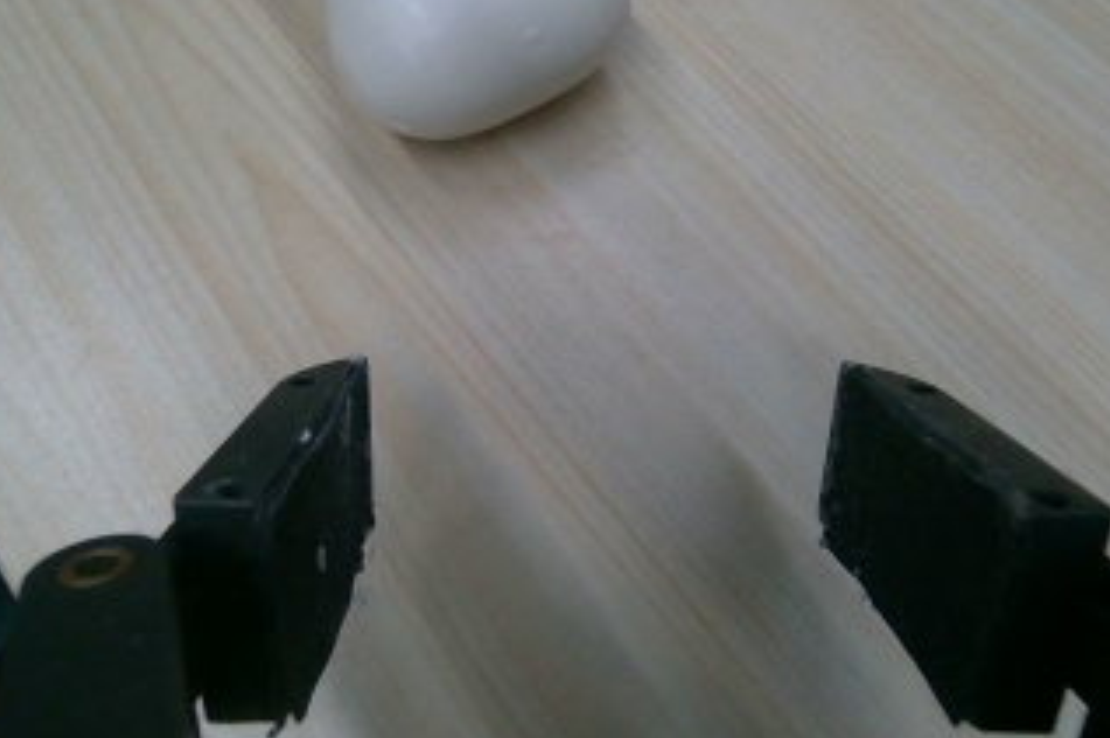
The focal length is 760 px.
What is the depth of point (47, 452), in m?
0.127
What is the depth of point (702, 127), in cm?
14.6
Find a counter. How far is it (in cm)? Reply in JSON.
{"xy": [831, 197], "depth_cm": 14.2}
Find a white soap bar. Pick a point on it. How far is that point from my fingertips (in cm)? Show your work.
Where the fingertips would meet: pixel (584, 397), depth ≈ 11.2 cm
White soap bar: pixel (477, 19), depth ≈ 11.7 cm
Ahead = object depth - fingertip depth = 11.7 - 11.2 = 0.5 cm
Right of the fingertips ≈ -1.6 cm
Down from the fingertips ≈ -5.8 cm
Total distance = sqrt(ahead^2 + right^2 + down^2) = sqrt(0.5^2 + (-1.6)^2 + (-5.8)^2) = 6.0 cm
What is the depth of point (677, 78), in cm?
14.9
